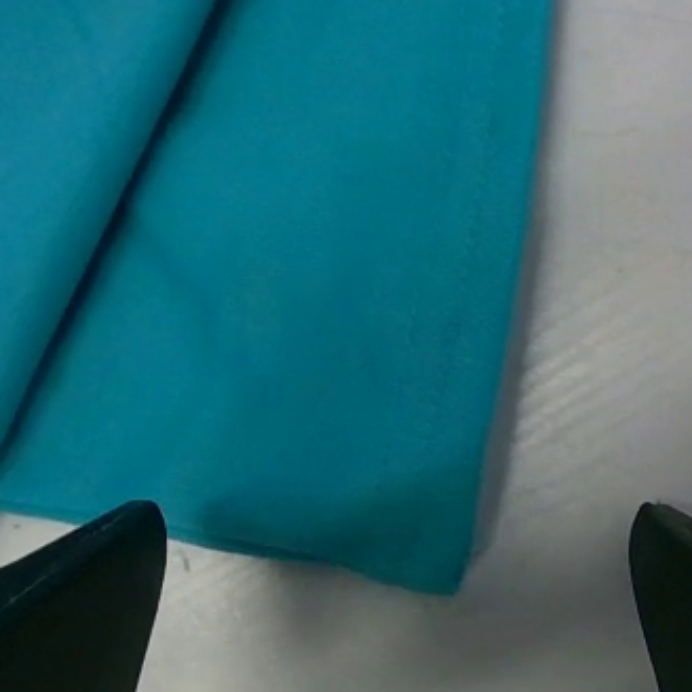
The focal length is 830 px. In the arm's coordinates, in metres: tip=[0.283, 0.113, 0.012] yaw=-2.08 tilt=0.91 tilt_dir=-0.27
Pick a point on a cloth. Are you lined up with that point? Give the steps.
Cloth: pixel (273, 361)
Where the gripper would land, going straight down: (398, 505)
Error right in the image ≈ -0.027 m
Error up in the image ≈ 0.028 m
Image right, in the arm's axes = (cos(yaw), sin(yaw)) = (cos(-2.08), sin(-2.08)) = (-0.487, -0.873)
Image up, in the arm's axes = (-sin(yaw), cos(yaw)) = (0.873, -0.487)
Move = error right × image right + error up × image up = -0.027 × (-0.487, -0.873) + 0.028 × (0.873, -0.487) = (0.038, 0.010) m
New position = tip + move = (0.283, 0.113) + (0.038, 0.010) = (0.321, 0.123) m
Length of the move = √(0.038² + 0.010²) = 0.039 m
Lined up (within 0.02 m)? 0.039 ≥ 0.02, so no
